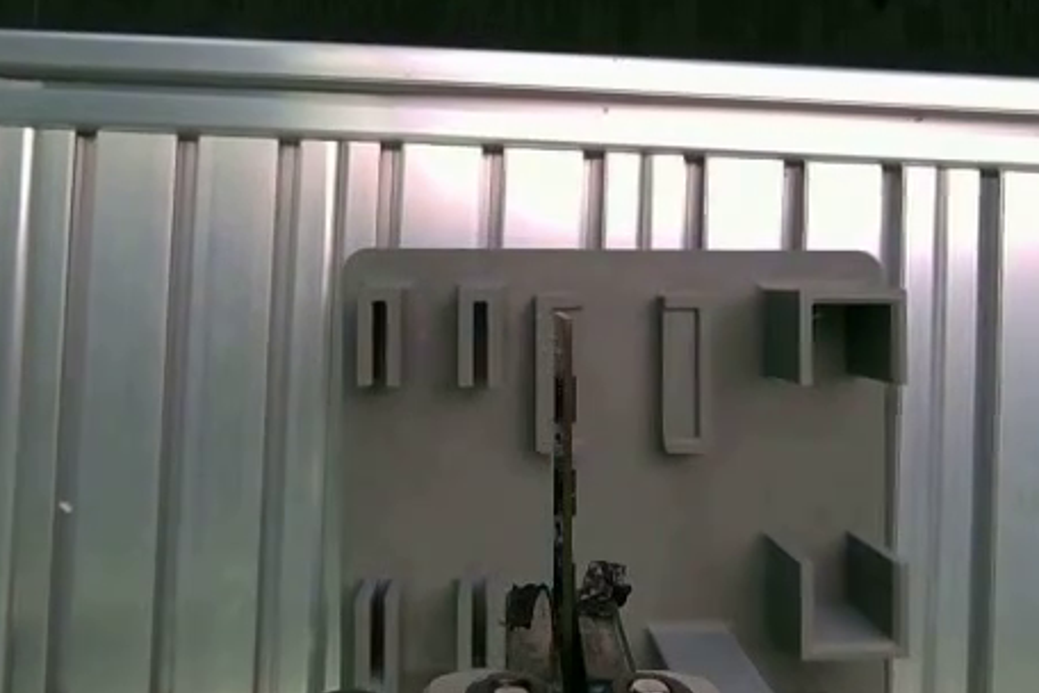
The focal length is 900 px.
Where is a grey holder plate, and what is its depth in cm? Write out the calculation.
Pixel: (734, 436)
Edges: (343, 475), (888, 480)
Apparent size = sqrt((888 - 343)**2 + (480 - 475)**2) = 545 px
Real size ~ 20.8 cm
Distance from the camera = focal length * real size / apparent size = 900 * 20.8 / 545 = 34.3 cm
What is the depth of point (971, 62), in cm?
119.3
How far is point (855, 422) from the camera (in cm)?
34.5
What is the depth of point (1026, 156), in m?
0.357
